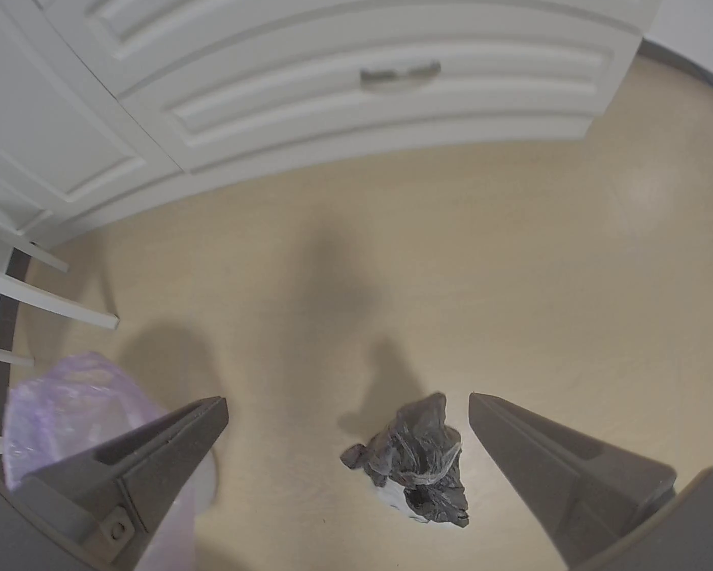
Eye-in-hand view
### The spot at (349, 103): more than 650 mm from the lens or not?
no

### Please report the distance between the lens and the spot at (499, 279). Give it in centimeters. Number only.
35.3

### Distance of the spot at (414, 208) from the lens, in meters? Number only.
0.407

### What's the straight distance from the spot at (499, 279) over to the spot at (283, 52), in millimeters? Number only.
417

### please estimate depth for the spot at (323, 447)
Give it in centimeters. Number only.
31.8

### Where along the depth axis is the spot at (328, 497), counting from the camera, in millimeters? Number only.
294

